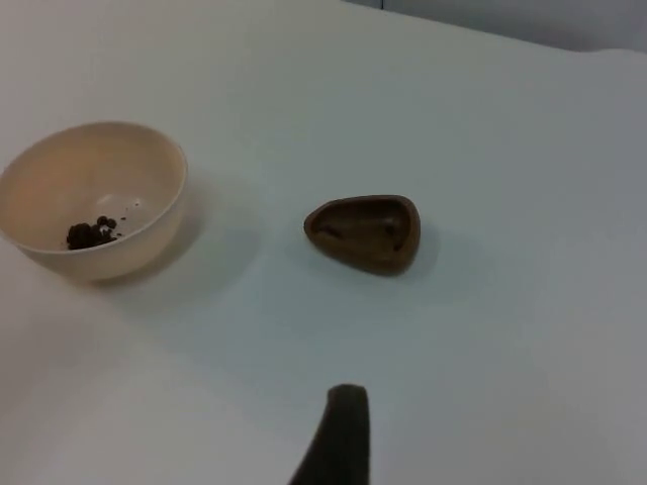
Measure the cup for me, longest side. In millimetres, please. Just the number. 92
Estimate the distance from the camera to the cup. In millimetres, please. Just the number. 520
